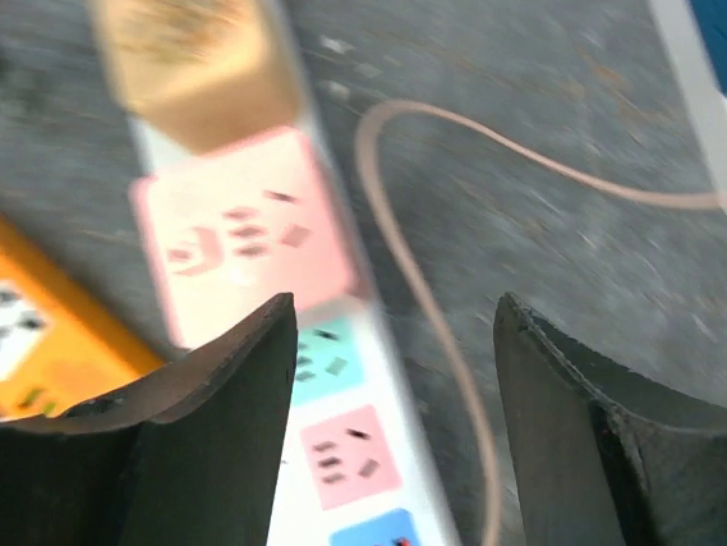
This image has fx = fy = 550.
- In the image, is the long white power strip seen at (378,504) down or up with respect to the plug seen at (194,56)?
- Down.
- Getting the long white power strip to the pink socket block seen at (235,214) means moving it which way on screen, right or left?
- Left.
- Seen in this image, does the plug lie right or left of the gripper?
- Left.
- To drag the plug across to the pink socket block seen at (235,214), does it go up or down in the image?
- Down.
